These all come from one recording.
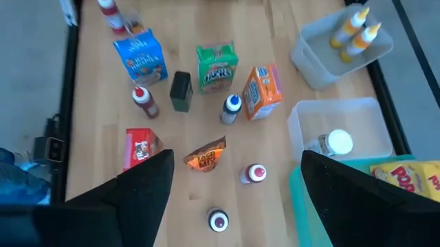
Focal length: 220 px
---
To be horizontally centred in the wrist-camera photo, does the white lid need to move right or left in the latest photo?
left
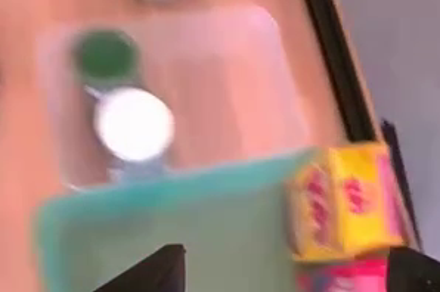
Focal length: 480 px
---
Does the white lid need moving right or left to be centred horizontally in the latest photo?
right
